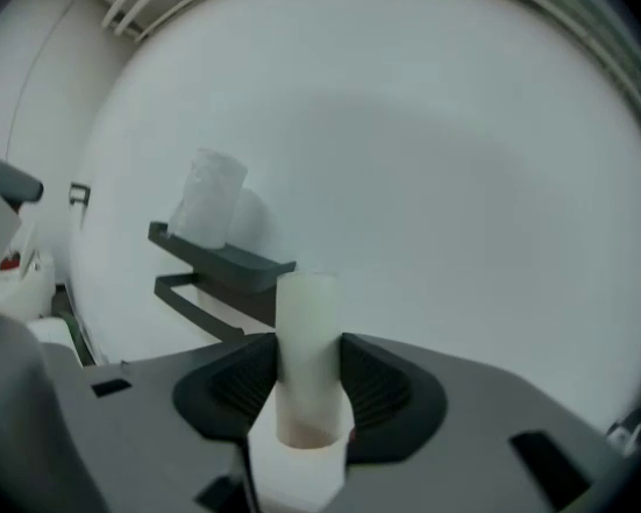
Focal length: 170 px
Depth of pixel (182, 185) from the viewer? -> 243 mm.
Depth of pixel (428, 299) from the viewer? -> 181 mm.
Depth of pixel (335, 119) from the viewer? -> 189 mm.
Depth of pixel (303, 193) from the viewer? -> 203 mm.
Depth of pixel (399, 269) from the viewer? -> 186 mm.
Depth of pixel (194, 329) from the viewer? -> 252 mm.
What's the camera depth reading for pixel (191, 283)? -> Close to 228 mm.
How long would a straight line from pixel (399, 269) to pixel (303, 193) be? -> roughly 142 mm
